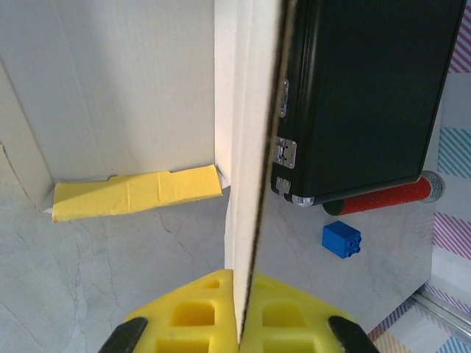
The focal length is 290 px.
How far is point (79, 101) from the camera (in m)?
0.203
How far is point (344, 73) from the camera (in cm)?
25.0
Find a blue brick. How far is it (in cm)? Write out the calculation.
Position in the image: (341, 238)
Edge pixels: (323, 230), (360, 249)
Size in the image = √((360 - 323)² + (249 - 230)²) = 42 px
True size ≈ 5.4 cm
Depth = focal length · true size / size in the image = 290 · 5.4 / 42 = 37.3 cm
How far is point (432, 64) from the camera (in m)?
0.309
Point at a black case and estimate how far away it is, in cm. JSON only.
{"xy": [369, 64], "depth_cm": 26.2}
